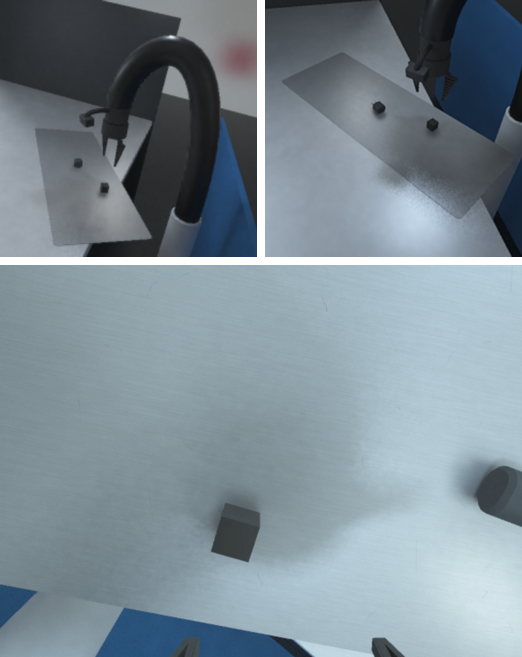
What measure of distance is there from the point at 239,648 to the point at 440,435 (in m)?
0.752

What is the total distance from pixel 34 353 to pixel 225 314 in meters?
0.110

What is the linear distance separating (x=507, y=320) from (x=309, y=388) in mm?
112

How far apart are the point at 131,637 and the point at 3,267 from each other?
1.911 ft

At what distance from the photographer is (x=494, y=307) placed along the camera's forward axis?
201 mm

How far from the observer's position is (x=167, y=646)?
661mm

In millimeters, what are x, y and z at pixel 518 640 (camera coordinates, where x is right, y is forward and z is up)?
(171, 249, -119)

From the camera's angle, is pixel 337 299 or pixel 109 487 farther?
pixel 109 487

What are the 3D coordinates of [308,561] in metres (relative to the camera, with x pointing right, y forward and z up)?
(0.030, 0.236, -0.063)

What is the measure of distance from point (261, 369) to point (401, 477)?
4.13 inches

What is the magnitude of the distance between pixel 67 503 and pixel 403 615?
0.741ft

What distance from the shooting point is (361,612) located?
24.4 cm

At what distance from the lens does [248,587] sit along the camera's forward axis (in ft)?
0.787

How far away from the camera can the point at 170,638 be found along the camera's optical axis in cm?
68.2

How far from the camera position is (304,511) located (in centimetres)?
22.8

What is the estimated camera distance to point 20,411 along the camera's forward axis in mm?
214

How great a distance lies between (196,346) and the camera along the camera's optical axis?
0.675 ft

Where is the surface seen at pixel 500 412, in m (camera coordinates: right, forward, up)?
(0.138, 0.214, 0.028)

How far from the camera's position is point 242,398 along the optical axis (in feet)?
0.697
